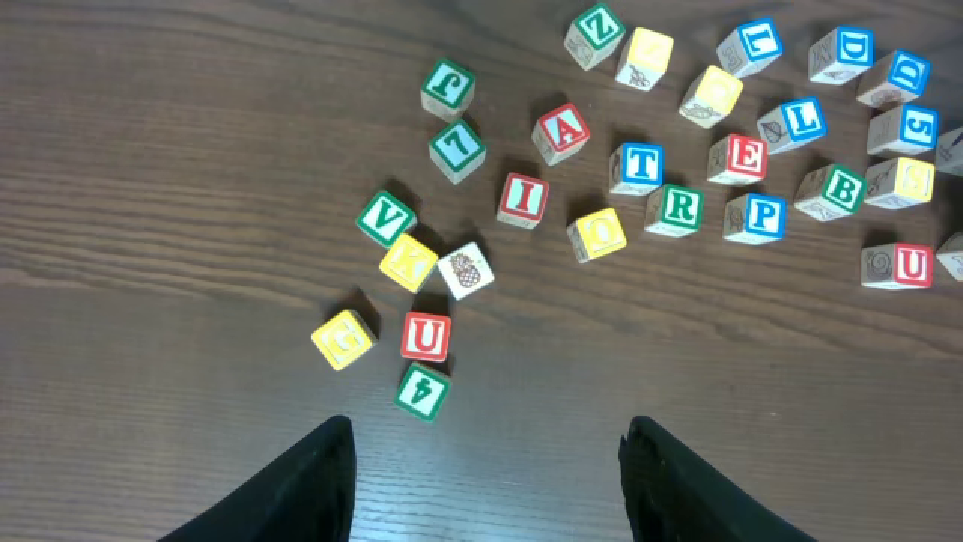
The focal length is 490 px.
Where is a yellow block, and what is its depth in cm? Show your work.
Location: (410, 261)
Opposite edges: (389, 249), (428, 276)
Size in the image = sqrt((428 - 389)^2 + (276 - 249)^2) = 47 px
Actual size ≈ 3.2 cm
Depth = focal length * actual size / size in the image = 490 * 3.2 / 47 = 33.4 cm
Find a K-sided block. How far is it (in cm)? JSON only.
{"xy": [840, 53], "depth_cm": 37.3}
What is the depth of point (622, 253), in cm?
37.6
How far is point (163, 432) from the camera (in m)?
0.339
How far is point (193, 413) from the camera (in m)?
0.341
